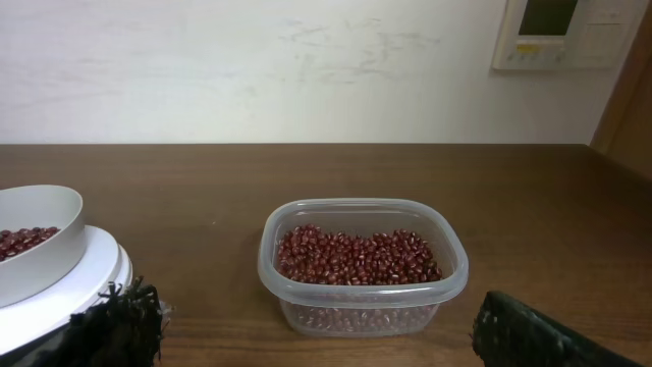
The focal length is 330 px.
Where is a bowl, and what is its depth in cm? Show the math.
Location: (381, 310)
Opposite edges: (258, 268), (468, 268)
Size in the image = 468 - 258 = 210 px
True size ~ 15.6 cm
Distance = focal length * true size / size in the image = 330 * 15.6 / 210 = 24.5 cm
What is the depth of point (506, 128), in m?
0.637
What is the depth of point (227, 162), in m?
0.556
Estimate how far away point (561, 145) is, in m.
0.650
